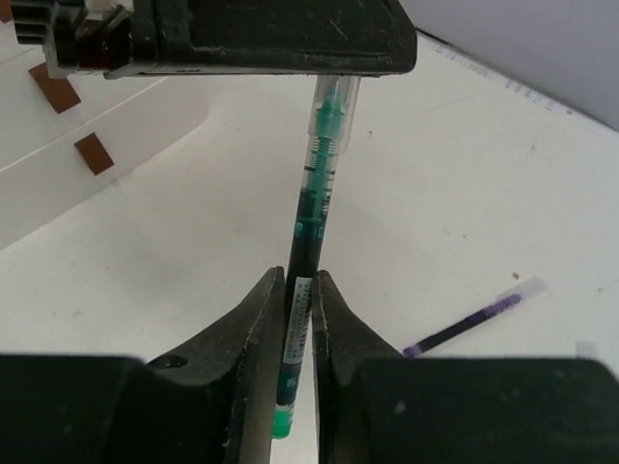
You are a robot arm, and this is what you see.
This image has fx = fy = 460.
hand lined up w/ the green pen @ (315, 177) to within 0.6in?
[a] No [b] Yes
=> a
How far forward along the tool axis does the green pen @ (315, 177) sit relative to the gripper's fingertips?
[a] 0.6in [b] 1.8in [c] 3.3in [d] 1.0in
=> a
